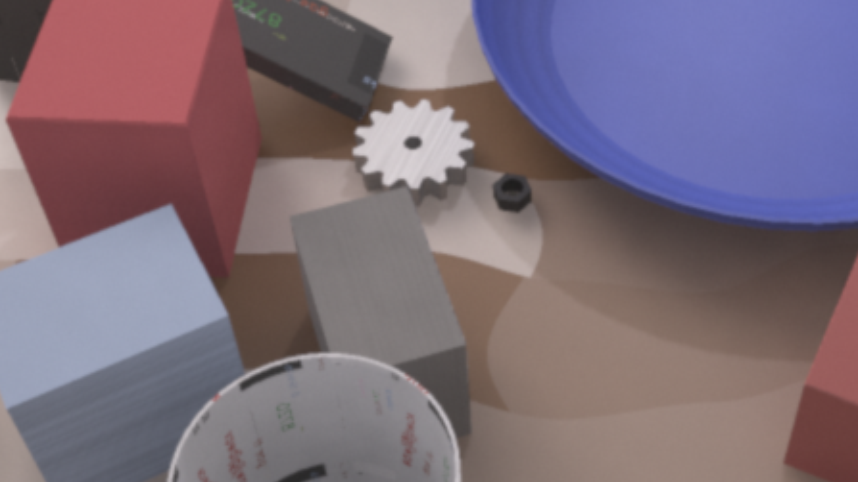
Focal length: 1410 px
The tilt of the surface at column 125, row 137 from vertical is 0°.
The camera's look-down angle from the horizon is 51°.
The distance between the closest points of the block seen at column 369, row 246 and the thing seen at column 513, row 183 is 0.043 m.
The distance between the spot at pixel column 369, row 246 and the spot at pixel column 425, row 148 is 0.090 m.
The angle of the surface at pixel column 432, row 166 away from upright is 90°.
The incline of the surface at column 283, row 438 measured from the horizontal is 84°.
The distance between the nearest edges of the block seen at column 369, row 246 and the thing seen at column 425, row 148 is 0.035 m.
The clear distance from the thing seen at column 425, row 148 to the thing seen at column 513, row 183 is 0.012 m.
